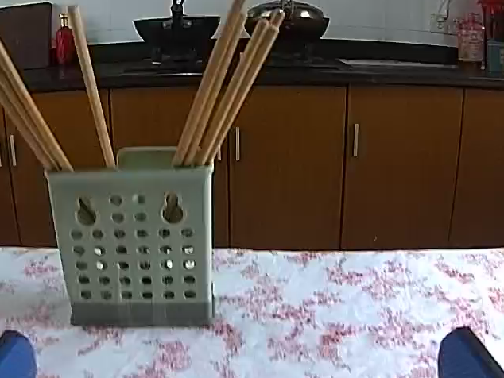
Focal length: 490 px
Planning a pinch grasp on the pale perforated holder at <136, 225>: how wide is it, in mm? About 126 mm
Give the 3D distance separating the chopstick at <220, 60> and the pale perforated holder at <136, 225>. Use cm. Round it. About 15 cm
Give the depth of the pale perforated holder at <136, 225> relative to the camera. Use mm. About 377 mm
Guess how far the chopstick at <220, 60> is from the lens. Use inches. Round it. About 12 in
